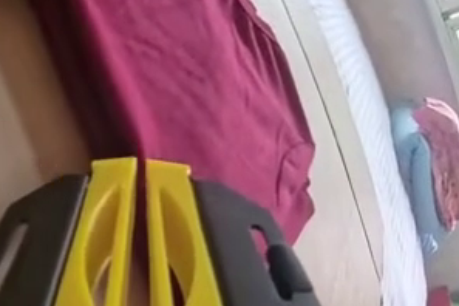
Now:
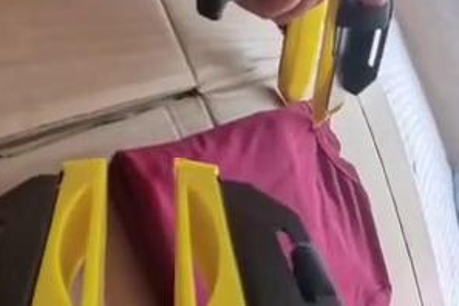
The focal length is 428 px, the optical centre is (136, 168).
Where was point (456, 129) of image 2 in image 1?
[393, 71]
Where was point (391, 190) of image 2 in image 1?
[316, 90]
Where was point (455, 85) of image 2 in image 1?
[390, 29]
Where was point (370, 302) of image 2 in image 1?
[284, 149]
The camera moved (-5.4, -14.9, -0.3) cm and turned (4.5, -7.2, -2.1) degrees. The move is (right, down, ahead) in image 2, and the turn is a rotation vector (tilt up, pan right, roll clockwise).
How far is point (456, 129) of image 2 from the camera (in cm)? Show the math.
Same point in image 1: (393, 71)
Lens distortion: too large to triangulate
Estimated depth ≈ 265.8 cm
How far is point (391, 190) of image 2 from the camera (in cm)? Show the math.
Same point in image 1: (316, 90)
Lens distortion: too large to triangulate
Estimated depth ≈ 92.0 cm
